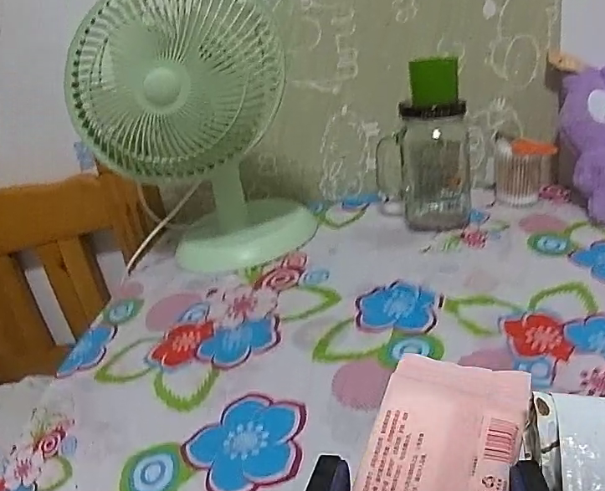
So is the spot at pixel (231, 309) further from the camera than 980 millimeters, would you say? No
So is the spot at pixel (499, 84) further from the camera than 1100 millimeters, would you say? No
So is the spot at pixel (176, 192) further from the camera than 320 millimeters, would you say? Yes
So is the spot at pixel (566, 176) further from the camera than 2000 millimeters, would you say? No
So is the spot at pixel (56, 379) further from the camera than 310 millimeters, would you say? Yes
So is the spot at pixel (279, 184) further from the camera than 300 millimeters, would you say? Yes
